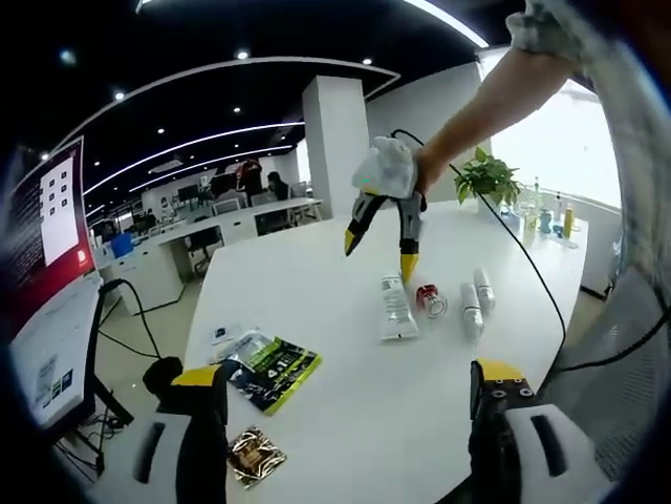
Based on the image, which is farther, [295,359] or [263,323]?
[263,323]

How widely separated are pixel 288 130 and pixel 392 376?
613.8 cm

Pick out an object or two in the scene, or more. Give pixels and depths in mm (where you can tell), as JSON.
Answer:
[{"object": "white flat tube", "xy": [395, 310], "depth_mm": 355}, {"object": "screen", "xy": [47, 227]}, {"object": "white table", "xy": [315, 289], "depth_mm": 492}, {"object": "potted plant", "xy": [485, 181], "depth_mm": 911}, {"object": "small card", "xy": [223, 335], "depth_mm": 354}, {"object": "gold sachet", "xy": [253, 459]}]

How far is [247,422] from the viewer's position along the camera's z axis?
0.194 metres

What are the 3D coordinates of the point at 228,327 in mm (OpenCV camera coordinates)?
(-231, 119, 379)

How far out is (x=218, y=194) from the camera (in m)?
3.396

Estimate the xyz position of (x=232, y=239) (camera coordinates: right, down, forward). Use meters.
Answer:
(-1.193, -0.275, 2.104)

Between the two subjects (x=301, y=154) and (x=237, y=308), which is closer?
(x=237, y=308)

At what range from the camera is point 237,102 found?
268.3 centimetres

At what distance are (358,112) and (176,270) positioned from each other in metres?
3.125

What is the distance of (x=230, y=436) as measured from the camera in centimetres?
17.2

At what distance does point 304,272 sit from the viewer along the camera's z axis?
1.924ft

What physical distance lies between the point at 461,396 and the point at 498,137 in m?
2.778

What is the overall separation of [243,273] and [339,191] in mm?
2414

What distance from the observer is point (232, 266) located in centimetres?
70.2

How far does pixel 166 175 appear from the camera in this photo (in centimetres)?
428.9

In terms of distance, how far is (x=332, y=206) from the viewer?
2848mm
